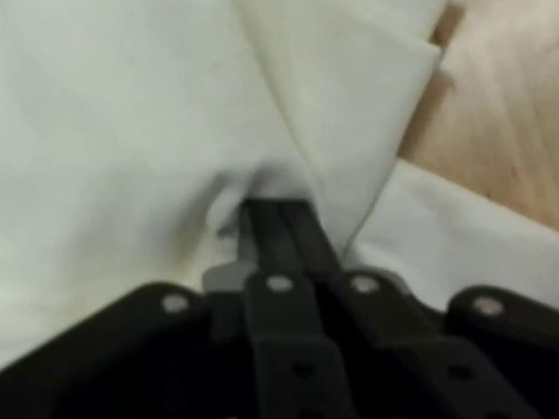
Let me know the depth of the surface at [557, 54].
~16.7 cm

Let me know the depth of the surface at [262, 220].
~15.7 cm

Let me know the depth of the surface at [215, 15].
~17.1 cm

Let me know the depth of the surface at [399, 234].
~17.2 cm

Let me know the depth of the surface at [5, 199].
~18.1 cm

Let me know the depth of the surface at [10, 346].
~18.0 cm

